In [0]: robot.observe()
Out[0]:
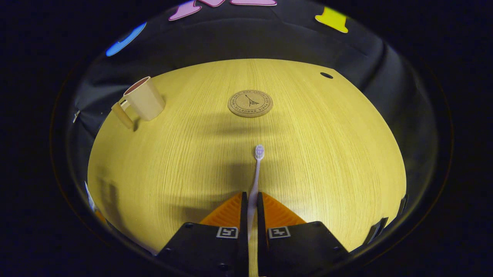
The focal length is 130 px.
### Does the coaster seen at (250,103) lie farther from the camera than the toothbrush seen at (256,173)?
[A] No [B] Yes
[B]

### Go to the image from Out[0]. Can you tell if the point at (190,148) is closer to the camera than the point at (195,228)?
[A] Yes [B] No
[B]

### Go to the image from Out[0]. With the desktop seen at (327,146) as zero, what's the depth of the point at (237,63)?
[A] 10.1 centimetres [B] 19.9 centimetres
[B]

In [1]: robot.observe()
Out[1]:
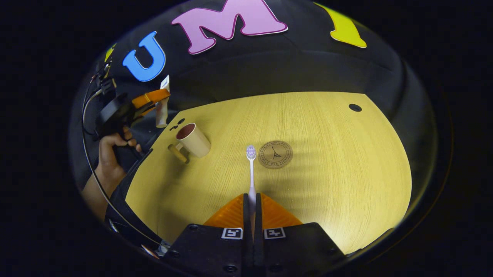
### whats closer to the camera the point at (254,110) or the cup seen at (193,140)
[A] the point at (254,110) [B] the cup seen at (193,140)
[B]

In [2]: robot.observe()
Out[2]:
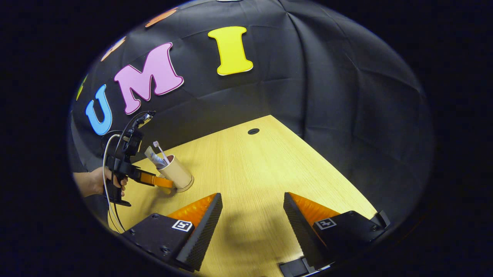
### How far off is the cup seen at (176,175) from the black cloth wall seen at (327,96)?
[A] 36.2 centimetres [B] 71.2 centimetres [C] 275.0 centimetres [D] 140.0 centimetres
[B]

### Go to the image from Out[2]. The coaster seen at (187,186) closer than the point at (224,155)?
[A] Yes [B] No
[A]

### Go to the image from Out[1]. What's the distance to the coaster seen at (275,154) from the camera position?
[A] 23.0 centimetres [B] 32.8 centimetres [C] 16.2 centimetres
[B]

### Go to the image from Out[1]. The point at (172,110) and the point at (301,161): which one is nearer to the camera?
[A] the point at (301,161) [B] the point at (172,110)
[A]

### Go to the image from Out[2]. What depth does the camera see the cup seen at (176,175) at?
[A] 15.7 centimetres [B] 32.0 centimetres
[B]

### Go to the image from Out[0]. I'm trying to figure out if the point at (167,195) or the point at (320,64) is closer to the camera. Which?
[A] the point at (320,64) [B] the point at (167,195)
[B]

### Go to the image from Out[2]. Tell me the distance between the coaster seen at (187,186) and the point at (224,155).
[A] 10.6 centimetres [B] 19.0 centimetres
[B]

